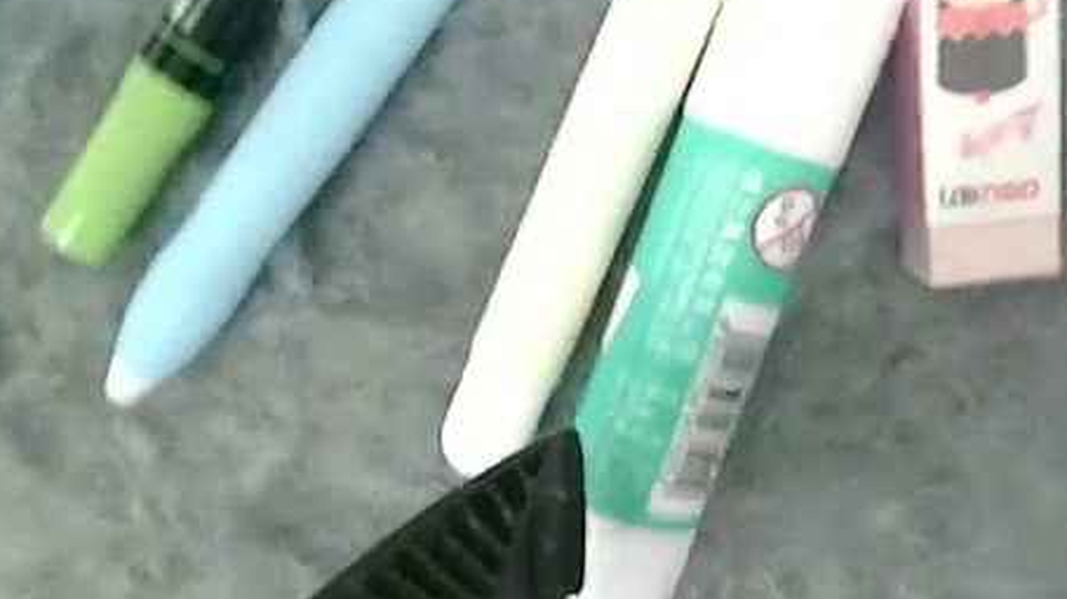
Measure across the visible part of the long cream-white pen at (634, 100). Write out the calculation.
Actual span ≈ 1.3 cm
Edge pixels: (580, 78), (671, 116)
Span in pixels = √((671 − 580)² + (116 − 78)²) = 99 px
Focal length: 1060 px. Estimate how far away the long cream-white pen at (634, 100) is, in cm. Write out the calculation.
Distance from the camera = focal length × actual span ÷ span in pixels = 1060 × 1.3 ÷ 99 = 13.9 cm
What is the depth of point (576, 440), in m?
0.12
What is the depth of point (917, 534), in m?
0.15
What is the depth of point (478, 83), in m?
0.14
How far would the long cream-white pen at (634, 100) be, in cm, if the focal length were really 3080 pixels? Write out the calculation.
Distance from the camera = focal length × actual span ÷ span in pixels = 3080 × 1.3 ÷ 99 = 40.4 cm
